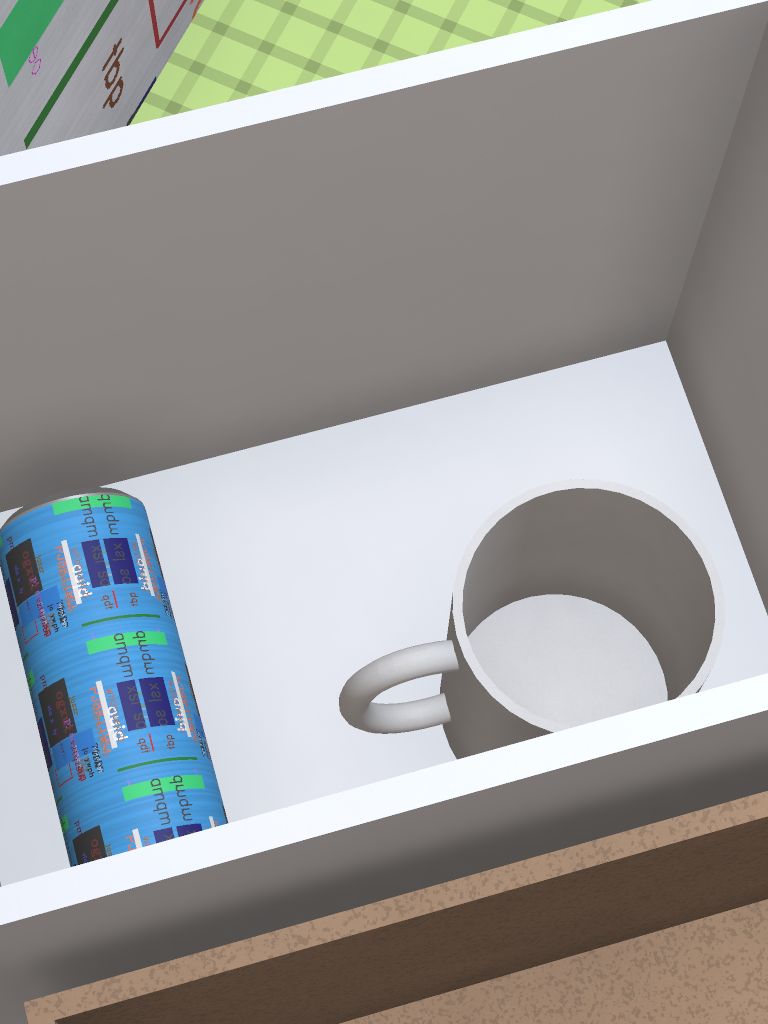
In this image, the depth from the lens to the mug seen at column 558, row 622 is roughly 73.1 centimeters.
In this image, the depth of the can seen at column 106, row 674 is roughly 67.1 centimeters.
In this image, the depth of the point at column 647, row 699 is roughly 72.1 centimeters.
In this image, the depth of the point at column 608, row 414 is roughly 76.4 centimeters.
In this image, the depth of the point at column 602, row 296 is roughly 72.2 centimeters.
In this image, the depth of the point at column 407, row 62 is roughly 56.4 centimeters.
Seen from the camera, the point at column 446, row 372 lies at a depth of 74.5 centimeters.
